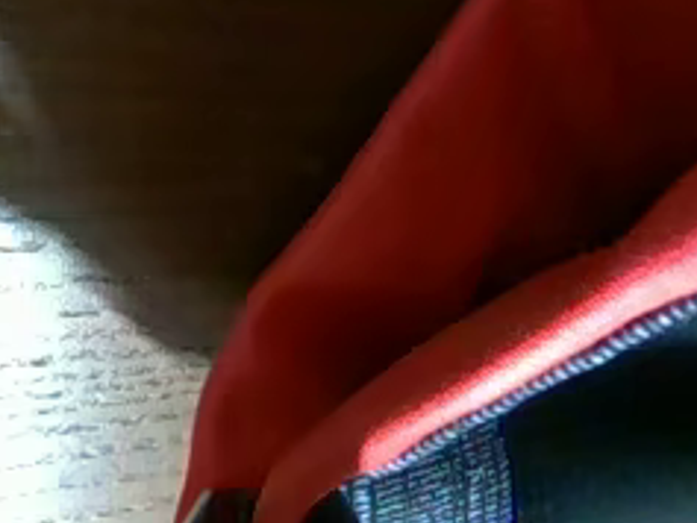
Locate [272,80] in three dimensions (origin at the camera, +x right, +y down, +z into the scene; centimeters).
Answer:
(-0.8, -1.8, 9.5)

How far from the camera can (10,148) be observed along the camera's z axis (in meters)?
0.086

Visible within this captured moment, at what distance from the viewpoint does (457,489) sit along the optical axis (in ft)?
0.436

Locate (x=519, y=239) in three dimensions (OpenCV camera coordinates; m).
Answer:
(0.019, -0.003, 0.112)

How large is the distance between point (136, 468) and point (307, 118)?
5.5 cm

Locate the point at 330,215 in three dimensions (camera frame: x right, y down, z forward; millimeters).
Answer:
(-2, -5, 103)

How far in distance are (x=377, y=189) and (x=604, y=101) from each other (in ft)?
0.087

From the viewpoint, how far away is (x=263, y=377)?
0.341 feet

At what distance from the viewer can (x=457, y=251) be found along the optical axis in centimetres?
10.9

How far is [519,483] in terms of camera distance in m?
0.144

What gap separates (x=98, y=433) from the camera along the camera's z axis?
0.118m

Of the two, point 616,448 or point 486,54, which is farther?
point 616,448

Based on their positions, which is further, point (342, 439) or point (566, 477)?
point (566, 477)

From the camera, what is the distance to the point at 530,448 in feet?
0.475

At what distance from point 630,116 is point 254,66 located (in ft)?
0.139

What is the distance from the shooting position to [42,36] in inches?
3.16

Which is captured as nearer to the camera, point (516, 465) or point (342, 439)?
point (342, 439)

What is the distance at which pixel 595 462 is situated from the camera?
6.21 inches

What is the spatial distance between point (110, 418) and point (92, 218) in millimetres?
32
